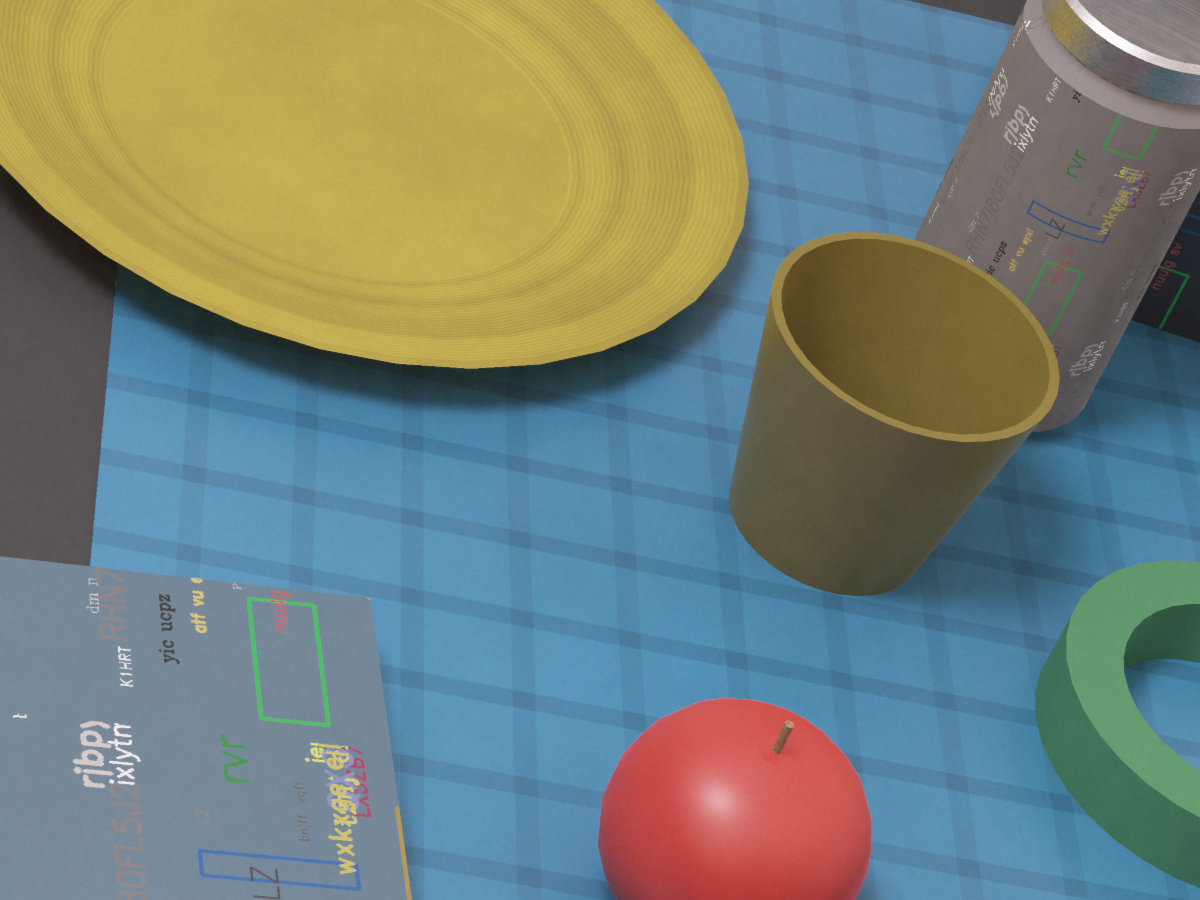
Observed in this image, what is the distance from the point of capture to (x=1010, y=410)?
1110mm

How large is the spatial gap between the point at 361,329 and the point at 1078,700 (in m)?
0.233

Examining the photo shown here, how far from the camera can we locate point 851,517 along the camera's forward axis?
108.7 cm

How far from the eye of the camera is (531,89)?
124.3 centimetres

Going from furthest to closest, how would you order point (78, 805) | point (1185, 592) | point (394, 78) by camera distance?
point (394, 78), point (1185, 592), point (78, 805)

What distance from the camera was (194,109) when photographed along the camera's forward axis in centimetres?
118.1

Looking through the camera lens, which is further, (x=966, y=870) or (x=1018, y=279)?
(x=1018, y=279)

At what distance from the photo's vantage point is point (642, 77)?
124.9 centimetres

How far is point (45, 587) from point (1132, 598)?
32.6cm

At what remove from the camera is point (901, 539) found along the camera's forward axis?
109.6cm

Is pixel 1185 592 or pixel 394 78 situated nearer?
pixel 1185 592

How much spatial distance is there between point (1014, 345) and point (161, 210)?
0.256 metres

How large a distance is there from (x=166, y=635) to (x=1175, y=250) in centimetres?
40.6

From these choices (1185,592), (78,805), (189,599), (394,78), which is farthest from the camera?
(394,78)

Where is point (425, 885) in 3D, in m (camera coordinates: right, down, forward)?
(-0.045, 0.112, 0.984)

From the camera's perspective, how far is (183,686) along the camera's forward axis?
976 mm

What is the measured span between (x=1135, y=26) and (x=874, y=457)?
0.152m

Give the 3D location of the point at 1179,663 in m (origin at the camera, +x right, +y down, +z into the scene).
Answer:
(0.173, 0.064, 1.139)

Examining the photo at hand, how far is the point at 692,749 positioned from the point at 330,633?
0.108 meters

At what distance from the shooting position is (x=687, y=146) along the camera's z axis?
1227 millimetres

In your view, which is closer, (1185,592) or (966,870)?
(966,870)

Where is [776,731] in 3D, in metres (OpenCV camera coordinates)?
(0.045, 0.072, 0.970)

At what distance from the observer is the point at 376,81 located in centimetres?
122.0
